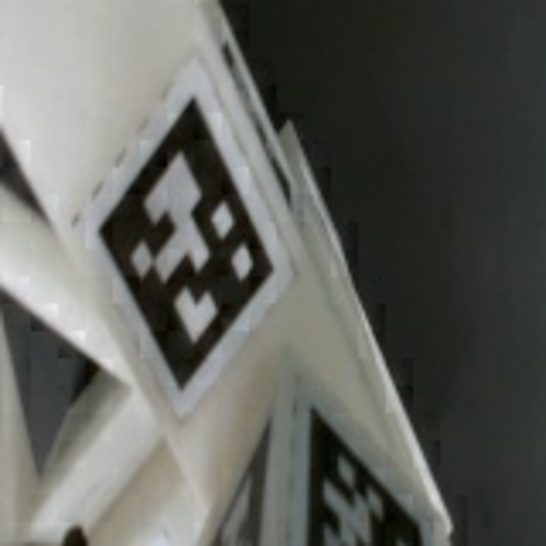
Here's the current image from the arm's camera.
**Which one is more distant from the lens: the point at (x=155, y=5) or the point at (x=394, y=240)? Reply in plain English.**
The point at (x=394, y=240) is farther.

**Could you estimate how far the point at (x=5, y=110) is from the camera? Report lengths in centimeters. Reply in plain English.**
Depth: 8.5 cm.

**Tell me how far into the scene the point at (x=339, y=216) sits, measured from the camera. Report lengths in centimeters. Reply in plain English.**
Roughly 19.1 cm from the viewpoint.

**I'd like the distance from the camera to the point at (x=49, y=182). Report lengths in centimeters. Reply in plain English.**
The depth is 8.6 cm.

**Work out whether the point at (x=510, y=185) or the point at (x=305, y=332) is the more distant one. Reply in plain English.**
The point at (x=510, y=185) is farther.

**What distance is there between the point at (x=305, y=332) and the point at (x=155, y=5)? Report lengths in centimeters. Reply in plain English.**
Close to 3.6 cm.

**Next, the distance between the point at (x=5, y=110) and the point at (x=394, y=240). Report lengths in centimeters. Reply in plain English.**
13.8 cm or so.

